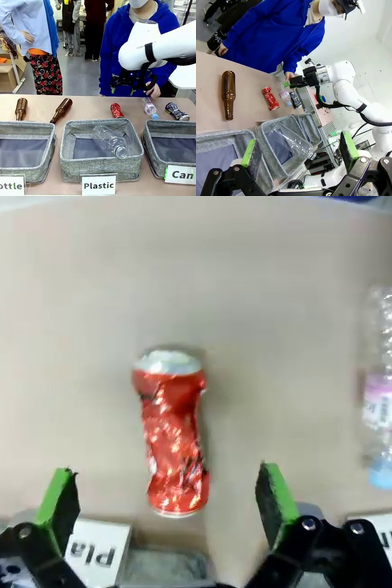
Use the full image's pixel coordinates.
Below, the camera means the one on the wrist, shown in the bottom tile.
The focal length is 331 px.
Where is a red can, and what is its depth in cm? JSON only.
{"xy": [171, 432], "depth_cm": 24.0}
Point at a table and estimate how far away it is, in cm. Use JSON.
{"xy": [49, 299], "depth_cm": 26.7}
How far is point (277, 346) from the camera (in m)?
0.252
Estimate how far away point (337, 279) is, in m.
0.231
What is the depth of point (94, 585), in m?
0.246
